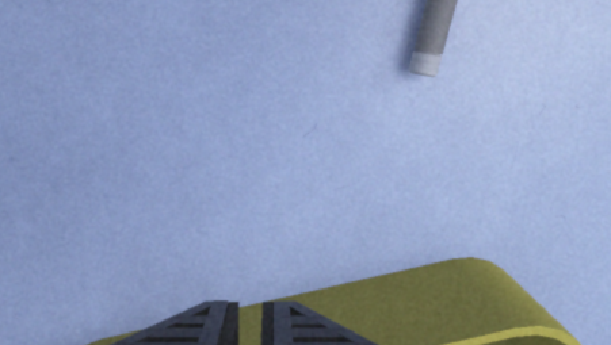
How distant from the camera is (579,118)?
0.214 m

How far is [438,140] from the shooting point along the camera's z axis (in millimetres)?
209

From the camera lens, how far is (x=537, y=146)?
0.707 ft

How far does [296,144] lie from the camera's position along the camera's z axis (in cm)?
20.2

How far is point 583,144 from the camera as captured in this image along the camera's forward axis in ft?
0.715

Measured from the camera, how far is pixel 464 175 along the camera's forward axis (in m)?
0.215
